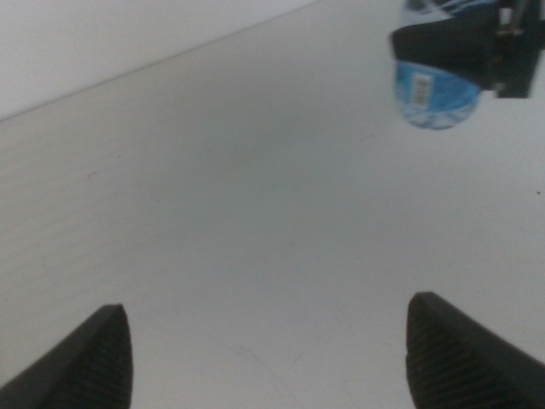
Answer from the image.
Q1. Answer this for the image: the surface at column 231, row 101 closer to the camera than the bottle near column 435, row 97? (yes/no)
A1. no

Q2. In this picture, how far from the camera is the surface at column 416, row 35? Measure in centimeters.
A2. approximately 33.2 cm

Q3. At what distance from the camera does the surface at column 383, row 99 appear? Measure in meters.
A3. approximately 0.542 m

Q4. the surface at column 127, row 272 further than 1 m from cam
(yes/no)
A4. no

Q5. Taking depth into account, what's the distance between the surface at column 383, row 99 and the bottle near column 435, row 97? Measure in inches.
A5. approximately 7.5 in

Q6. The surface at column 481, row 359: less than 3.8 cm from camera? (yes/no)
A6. no

